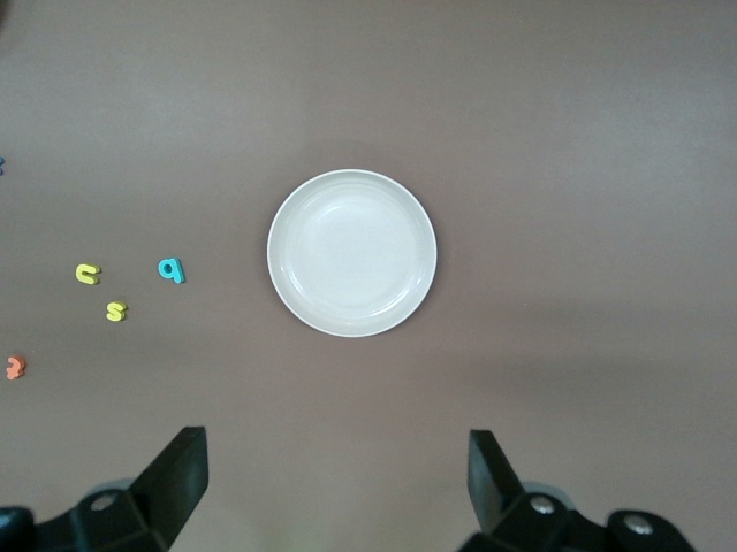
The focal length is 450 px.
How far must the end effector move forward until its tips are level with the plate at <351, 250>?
38.6 cm
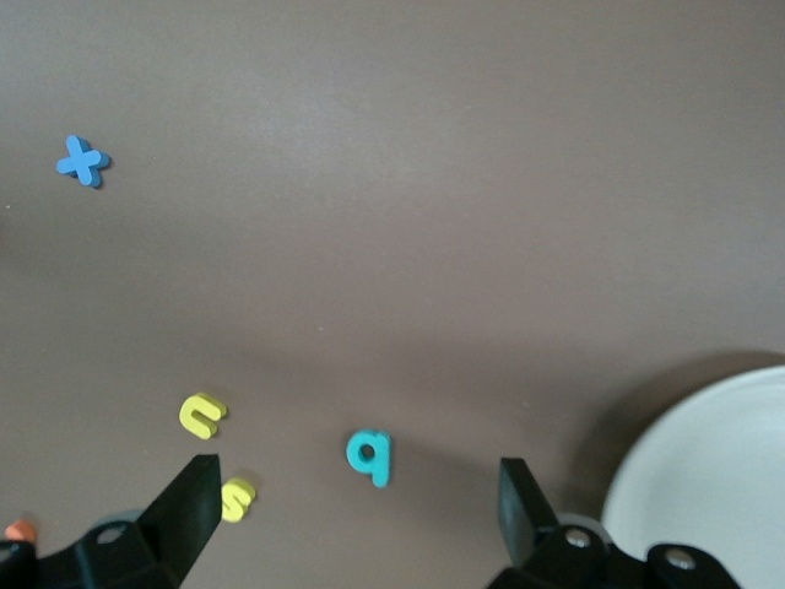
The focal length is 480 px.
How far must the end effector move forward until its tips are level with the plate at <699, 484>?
8.8 cm
